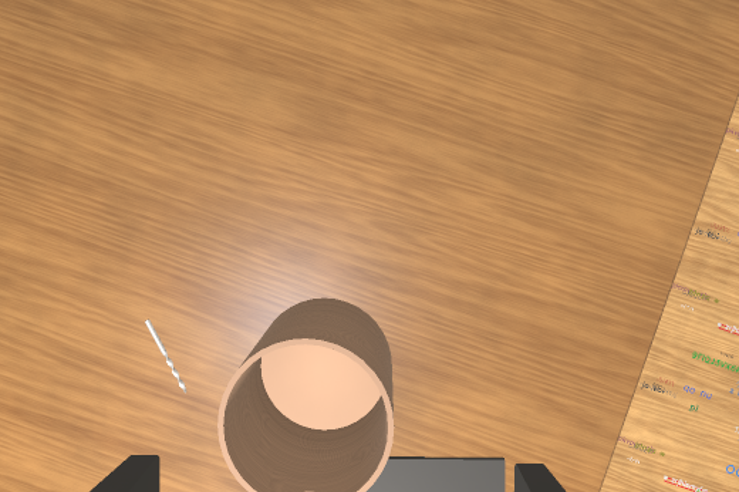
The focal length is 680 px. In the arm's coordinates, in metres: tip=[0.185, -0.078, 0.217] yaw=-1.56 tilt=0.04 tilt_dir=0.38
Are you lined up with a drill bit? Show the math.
Drill bit: pixel (164, 351)
Where the gripper would land: (368, 281)
Gap right in the picture ≈ -0.136 m
Gap up in the picture ≈ -0.050 m
Picture right, in the arm's axes = (cos(yaw), sin(yaw)) = (cos(-1.56), sin(-1.56)) = (0.011, -1.000)
Picture up, in the arm's axes = (-sin(yaw), cos(yaw)) = (1.000, 0.011)
Move = gap right × picture right + gap up × picture up = -0.136 × (0.011, -1.000) + (-0.050) × (1.000, 0.011) = (-0.051, 0.135) m
Target = tip + move = (0.185, -0.078) + (-0.051, 0.135) = (0.134, 0.057) m
Length of the move = √((-0.051)² + 0.135²) = 0.144 m
Lined up (within 0.02 m)? 0.144 ≥ 0.02, so no
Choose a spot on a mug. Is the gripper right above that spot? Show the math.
Mug: pixel (310, 411)
Where the gripper would land: (368, 281)
Gap right in the picture ≈ -0.037 m
Gap up in the picture ≈ -0.087 m
Picture right, in the arm's axes = (cos(yaw), sin(yaw)) = (cos(-1.56), sin(-1.56)) = (0.011, -1.000)
Picture up, in the arm's axes = (-sin(yaw), cos(yaw)) = (1.000, 0.011)
Move = gap right × picture right + gap up × picture up = -0.037 × (0.011, -1.000) + (-0.087) × (1.000, 0.011) = (-0.087, 0.036) m
Target = tip + move = (0.185, -0.078) + (-0.087, 0.036) = (0.098, -0.042) m
Length of the move = √((-0.087)² + 0.036²) = 0.094 m
Lined up (within 0.02 m)? 0.094 ≥ 0.02, so no
